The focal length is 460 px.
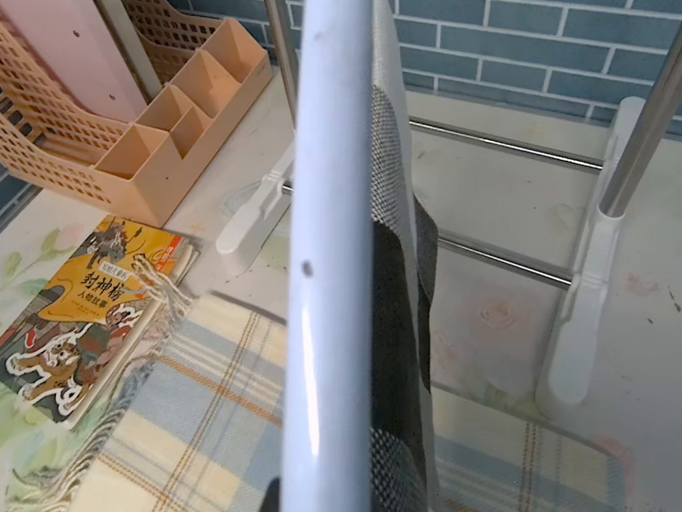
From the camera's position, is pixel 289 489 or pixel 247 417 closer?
pixel 289 489

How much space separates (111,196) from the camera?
0.597m

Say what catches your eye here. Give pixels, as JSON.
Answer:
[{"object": "pale hanger", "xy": [327, 160]}]

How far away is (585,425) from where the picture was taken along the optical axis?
448 mm

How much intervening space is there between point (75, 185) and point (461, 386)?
55.7cm

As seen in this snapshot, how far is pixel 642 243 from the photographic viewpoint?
54.3 centimetres

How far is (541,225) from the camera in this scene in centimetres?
57.0

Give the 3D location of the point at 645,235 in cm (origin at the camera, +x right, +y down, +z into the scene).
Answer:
(33.8, -2.3, 54.9)

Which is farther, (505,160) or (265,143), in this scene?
(265,143)

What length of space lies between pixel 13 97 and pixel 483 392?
0.754 meters

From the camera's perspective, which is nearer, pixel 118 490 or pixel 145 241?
pixel 118 490

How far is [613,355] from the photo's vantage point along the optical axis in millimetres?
480

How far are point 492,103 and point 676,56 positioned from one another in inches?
14.16

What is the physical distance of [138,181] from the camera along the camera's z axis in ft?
1.804

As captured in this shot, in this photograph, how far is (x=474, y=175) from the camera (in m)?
0.620

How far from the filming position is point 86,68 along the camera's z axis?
578 millimetres

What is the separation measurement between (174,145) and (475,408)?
1.502ft

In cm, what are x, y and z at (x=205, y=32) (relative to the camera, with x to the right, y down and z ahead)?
(-23.1, -35.4, 75.6)
